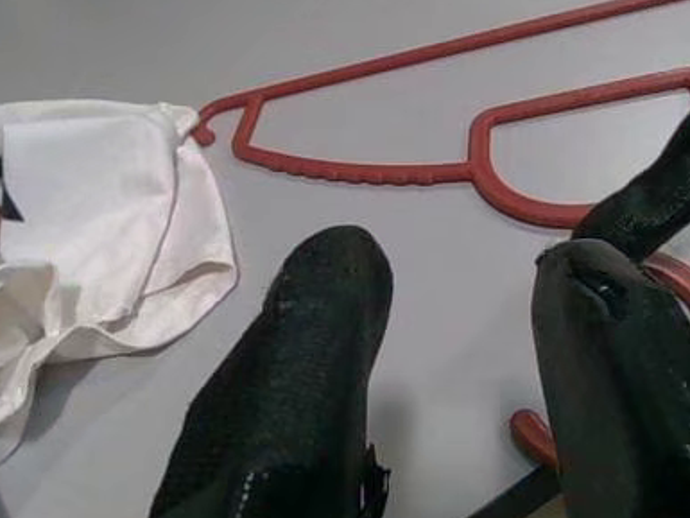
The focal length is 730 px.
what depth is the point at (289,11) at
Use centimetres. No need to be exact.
Roughly 39 centimetres
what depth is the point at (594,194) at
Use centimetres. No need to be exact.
Roughly 21 centimetres
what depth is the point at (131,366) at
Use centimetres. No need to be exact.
Roughly 26 centimetres
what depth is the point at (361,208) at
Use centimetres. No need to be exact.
Roughly 26 centimetres
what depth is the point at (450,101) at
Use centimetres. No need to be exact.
Roughly 28 centimetres
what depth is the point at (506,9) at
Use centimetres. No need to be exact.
Roughly 30 centimetres
